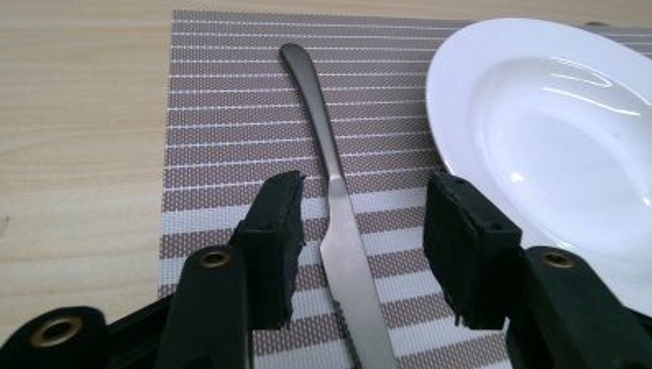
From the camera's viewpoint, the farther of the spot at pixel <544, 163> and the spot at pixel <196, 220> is the spot at pixel <544, 163>.
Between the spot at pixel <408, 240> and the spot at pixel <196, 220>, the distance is 0.10 meters.
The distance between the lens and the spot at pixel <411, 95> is 0.23 meters.
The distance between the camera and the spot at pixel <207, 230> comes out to 0.16 meters.
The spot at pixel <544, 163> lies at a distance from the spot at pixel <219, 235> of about 0.19 meters.
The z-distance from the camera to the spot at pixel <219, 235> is 0.16 meters.
